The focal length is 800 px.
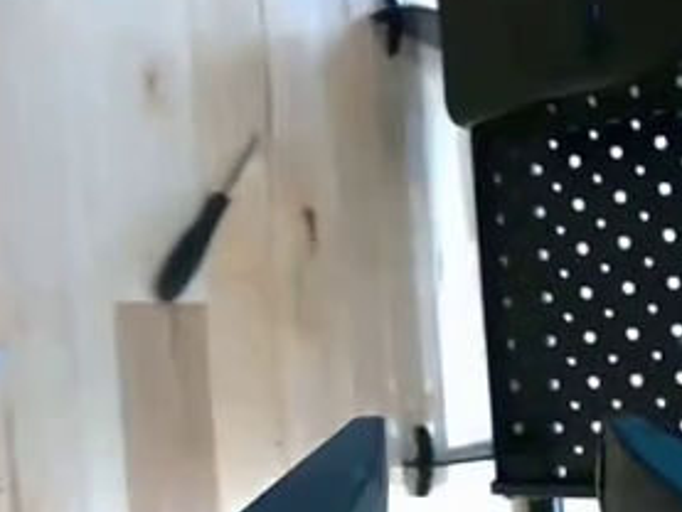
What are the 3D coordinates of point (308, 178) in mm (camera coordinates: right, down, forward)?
(-15, -38, 400)

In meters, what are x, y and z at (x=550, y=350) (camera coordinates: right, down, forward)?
(0.122, 0.055, 0.452)

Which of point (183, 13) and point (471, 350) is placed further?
point (471, 350)

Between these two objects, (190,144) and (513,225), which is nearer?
(190,144)

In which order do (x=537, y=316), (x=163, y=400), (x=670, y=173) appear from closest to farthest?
(x=163, y=400) → (x=670, y=173) → (x=537, y=316)

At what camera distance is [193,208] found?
341 millimetres

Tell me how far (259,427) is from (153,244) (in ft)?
0.304

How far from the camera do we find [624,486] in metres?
0.088

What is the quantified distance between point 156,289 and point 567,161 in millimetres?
251

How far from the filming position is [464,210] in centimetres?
51.6

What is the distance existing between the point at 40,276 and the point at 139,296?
0.040m

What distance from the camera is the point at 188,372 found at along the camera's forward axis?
1.070 ft

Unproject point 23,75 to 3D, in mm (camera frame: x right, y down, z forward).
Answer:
(-108, -62, 291)

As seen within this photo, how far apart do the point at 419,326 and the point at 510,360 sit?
61 mm

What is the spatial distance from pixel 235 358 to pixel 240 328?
13mm

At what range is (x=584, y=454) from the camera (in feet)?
1.419

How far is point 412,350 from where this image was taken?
45.1 centimetres

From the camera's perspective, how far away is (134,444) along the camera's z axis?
11.90 inches

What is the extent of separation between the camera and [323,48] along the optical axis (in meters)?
0.423

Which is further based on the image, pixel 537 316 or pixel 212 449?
pixel 537 316

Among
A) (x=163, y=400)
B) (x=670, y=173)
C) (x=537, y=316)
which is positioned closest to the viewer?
(x=163, y=400)

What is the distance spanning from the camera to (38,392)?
277mm

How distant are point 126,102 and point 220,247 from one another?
69 millimetres
